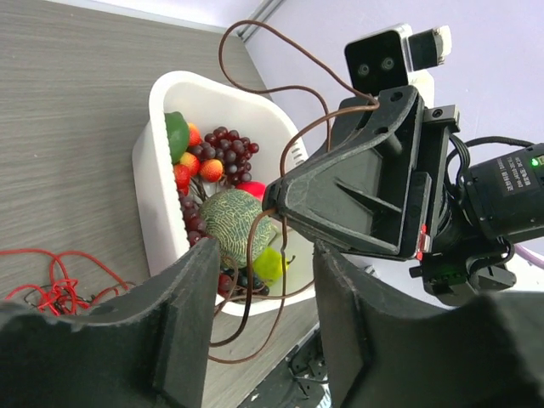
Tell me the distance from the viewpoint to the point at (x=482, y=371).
about 37 mm
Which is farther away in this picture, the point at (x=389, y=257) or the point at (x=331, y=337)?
the point at (x=389, y=257)
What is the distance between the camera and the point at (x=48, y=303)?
about 356 mm
